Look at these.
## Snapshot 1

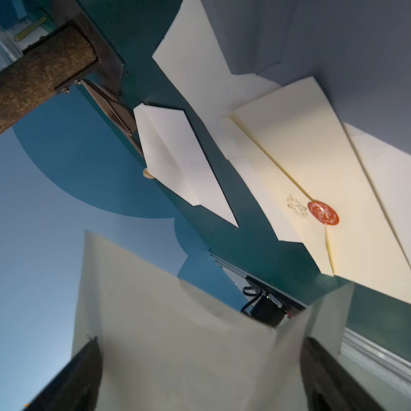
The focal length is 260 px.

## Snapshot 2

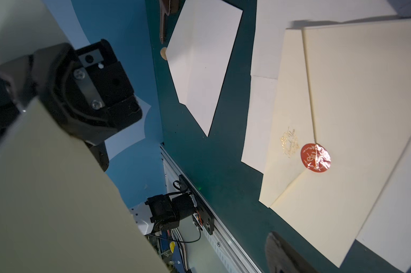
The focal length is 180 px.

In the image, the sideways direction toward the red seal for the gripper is right.
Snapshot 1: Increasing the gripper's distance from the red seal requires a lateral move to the left.
